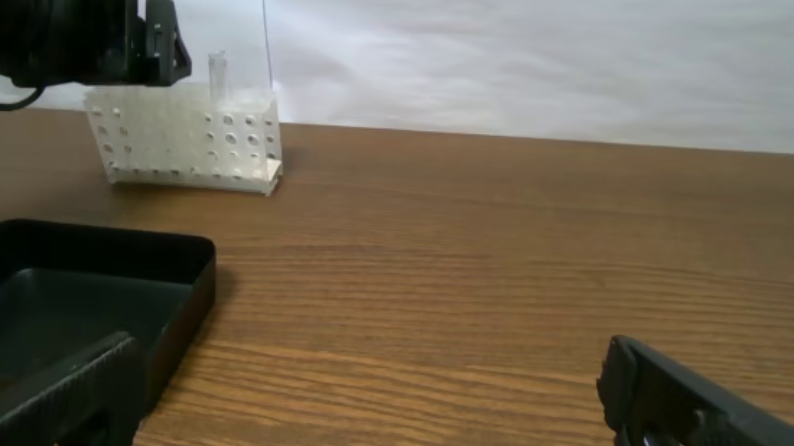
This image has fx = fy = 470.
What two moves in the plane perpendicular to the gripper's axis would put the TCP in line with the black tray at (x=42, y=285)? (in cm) left: 25.5, down: 14.0
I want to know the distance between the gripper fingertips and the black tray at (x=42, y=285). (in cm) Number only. 36.0
